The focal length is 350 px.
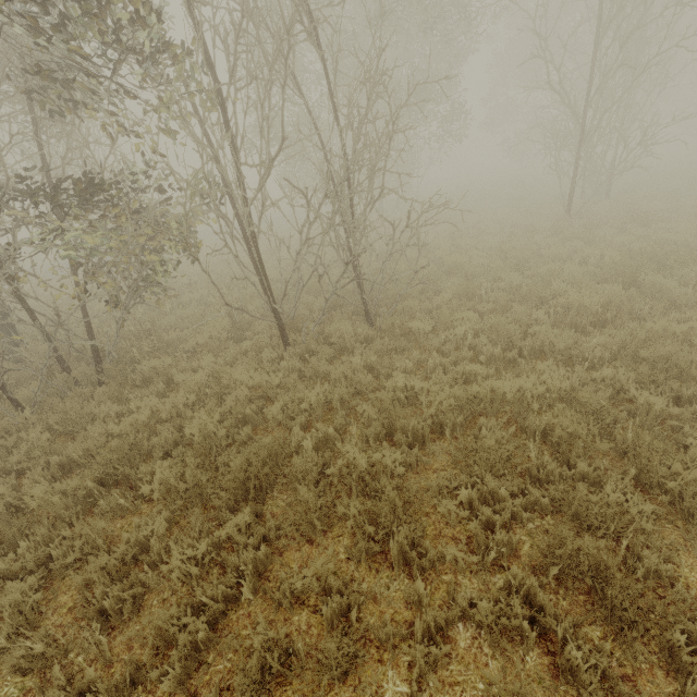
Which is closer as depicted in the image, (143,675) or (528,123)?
(143,675)

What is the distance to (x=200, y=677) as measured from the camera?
111 inches

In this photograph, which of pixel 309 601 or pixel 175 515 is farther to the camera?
pixel 175 515

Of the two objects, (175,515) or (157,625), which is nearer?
(157,625)

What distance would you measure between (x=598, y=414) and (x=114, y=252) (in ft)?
26.8

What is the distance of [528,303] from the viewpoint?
745cm

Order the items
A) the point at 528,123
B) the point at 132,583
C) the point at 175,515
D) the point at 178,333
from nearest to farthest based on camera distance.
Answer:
the point at 132,583 < the point at 175,515 < the point at 178,333 < the point at 528,123

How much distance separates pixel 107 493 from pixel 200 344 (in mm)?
3989

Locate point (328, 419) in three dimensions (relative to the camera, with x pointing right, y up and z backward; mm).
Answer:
(-320, -1132, -5531)

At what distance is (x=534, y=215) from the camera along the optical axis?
559 inches

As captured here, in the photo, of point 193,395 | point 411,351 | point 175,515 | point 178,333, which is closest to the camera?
point 175,515

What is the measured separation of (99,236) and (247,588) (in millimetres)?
6003

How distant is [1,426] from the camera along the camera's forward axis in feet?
18.9

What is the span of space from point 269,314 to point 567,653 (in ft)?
27.8

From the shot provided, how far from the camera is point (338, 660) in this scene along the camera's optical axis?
8.66 feet

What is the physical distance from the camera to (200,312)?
10.2 m

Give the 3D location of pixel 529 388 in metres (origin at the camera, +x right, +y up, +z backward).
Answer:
(2.45, -0.54, -4.71)

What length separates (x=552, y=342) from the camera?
234 inches

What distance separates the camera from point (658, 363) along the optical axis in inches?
192

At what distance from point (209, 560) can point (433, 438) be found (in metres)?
3.07

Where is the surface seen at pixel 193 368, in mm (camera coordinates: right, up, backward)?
(-3256, -423, -7312)

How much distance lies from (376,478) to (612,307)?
18.2ft

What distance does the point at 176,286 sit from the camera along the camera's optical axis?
484 inches
